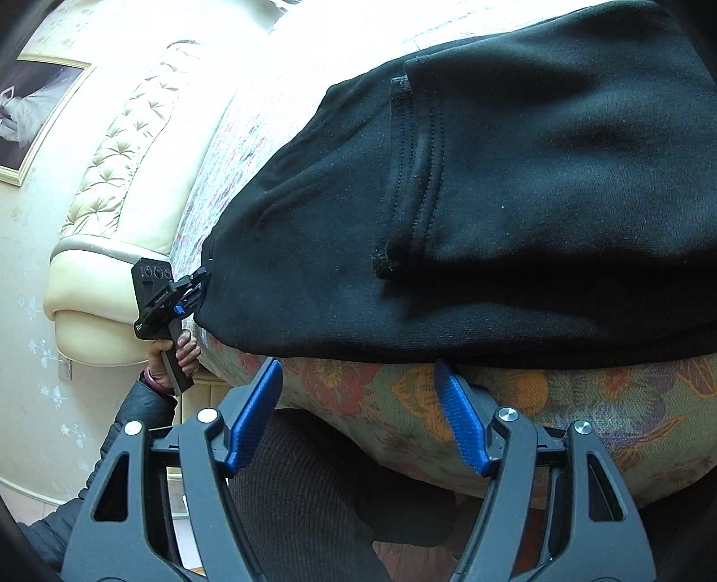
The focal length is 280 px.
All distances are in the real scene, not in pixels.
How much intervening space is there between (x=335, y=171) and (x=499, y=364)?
0.518 feet

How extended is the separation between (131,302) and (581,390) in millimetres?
1143

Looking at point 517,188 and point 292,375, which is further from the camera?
point 292,375

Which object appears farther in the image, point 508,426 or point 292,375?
point 292,375

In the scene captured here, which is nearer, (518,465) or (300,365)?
(518,465)

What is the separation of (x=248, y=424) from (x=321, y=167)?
0.18 metres

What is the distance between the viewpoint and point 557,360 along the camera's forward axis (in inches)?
3.36

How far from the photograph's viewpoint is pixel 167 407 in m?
0.36

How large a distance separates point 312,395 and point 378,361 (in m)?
0.09

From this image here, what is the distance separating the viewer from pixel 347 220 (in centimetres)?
17.0

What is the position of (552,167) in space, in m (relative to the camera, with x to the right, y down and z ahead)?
(0.075, -0.047, 0.080)

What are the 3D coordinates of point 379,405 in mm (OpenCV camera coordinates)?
(12, 70, 154)

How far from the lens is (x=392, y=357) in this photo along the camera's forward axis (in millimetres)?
132

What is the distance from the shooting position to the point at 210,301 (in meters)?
0.32

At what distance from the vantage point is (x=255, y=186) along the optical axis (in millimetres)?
285

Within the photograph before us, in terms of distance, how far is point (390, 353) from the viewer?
0.13 m

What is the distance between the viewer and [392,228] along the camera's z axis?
11.9 centimetres
